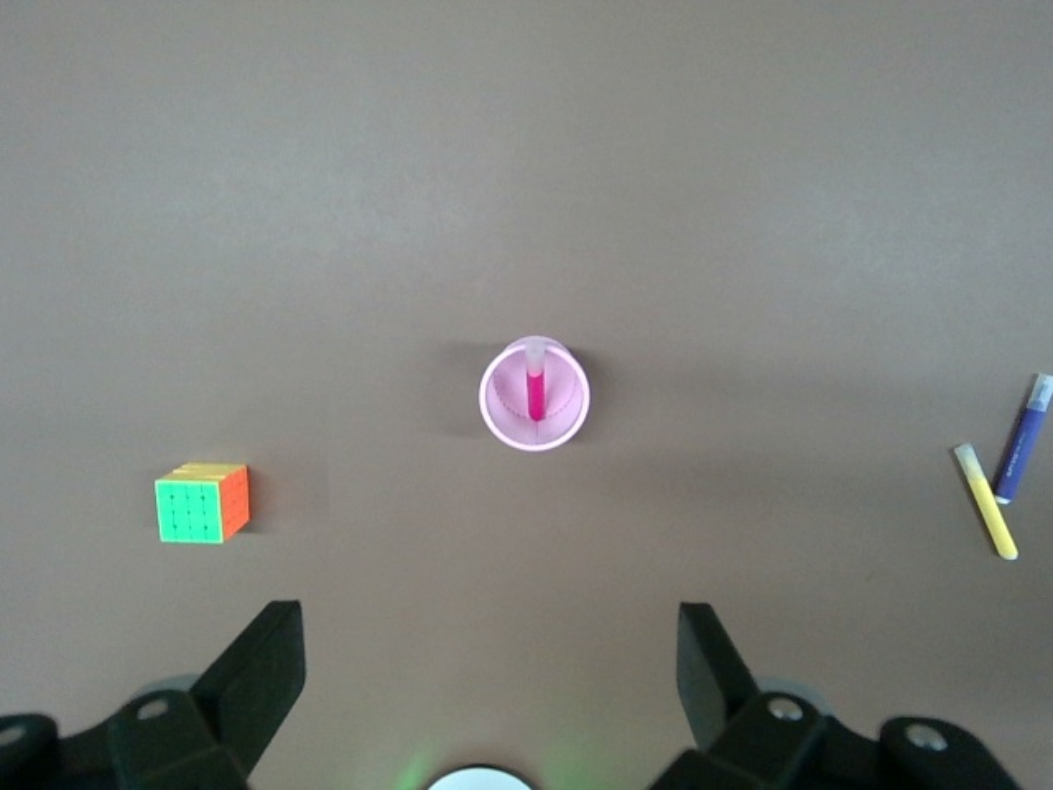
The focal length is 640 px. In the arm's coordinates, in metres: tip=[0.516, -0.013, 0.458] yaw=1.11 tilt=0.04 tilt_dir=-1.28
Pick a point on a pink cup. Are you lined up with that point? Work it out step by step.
Pink cup: pixel (512, 427)
Where the gripper would land: (535, 413)
Offset right in the image ~ -0.020 m
Offset up in the image ~ -0.008 m
Image right, in the arm's axes = (cos(yaw), sin(yaw)) = (cos(1.11), sin(1.11)) = (0.445, 0.896)
Image up, in the arm's axes = (-sin(yaw), cos(yaw)) = (-0.896, 0.445)
Move = offset right * image right + offset up * image up = -0.020 * (0.445, 0.896) + (-0.008) * (-0.896, 0.445) = (-0.002, -0.021) m
New position = tip + move = (0.516, -0.013) + (-0.002, -0.021) = (0.514, -0.034) m
Length of the move = sqrt((-0.002)**2 + (-0.021)**2) = 0.021 m
Lined up (within 0.02 m)? 0.021 >= 0.02, so no
